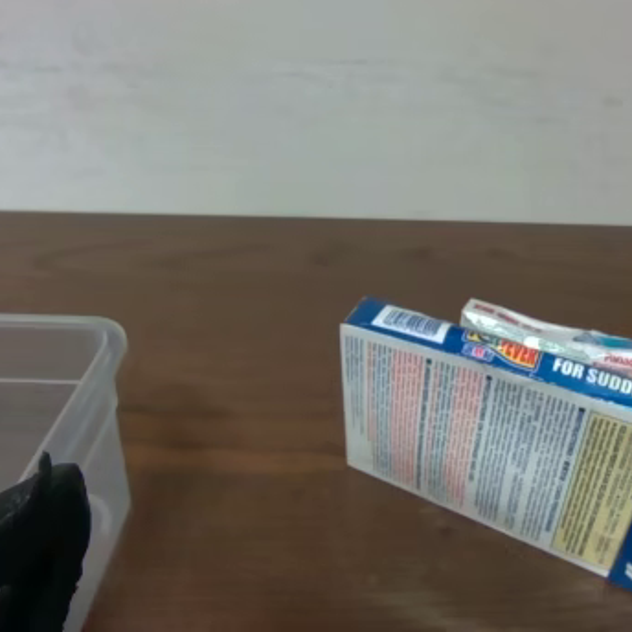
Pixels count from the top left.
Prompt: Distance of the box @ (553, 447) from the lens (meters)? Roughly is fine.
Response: Approximately 0.25 metres

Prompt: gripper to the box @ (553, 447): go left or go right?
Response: Right

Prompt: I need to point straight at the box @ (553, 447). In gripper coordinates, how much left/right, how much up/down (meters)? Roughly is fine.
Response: Right 0.07 metres, down 0.09 metres

